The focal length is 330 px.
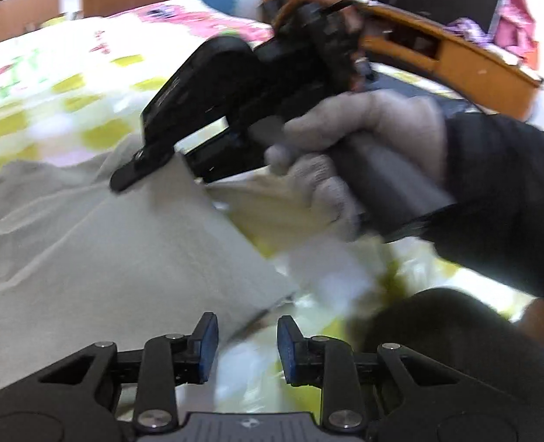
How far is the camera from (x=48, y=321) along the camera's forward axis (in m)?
0.144

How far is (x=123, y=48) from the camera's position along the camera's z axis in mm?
531

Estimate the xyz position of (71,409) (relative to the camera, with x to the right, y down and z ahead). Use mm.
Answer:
(-42, 40, 50)

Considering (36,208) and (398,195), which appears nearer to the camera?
(398,195)

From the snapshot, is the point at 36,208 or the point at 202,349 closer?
the point at 202,349

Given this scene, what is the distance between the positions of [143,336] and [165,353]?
83mm

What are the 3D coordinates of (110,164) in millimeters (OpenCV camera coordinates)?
(-137, -50, 250)

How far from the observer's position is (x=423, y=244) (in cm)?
24.7

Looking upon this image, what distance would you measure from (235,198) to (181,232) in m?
0.058

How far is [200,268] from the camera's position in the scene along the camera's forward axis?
18.9 cm

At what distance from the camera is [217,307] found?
0.172 meters

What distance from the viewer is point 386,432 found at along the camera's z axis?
0.167ft

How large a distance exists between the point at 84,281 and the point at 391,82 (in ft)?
1.708

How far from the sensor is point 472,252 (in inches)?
6.72

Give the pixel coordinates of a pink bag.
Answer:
(508, 1)

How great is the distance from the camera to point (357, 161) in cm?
16.7

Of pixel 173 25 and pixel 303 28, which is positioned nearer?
pixel 303 28

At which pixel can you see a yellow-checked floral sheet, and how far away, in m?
[28,88], 0.399 m

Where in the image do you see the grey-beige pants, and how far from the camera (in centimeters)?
[63,258], 17.5 centimeters

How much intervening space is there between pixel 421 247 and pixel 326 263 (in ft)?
0.306
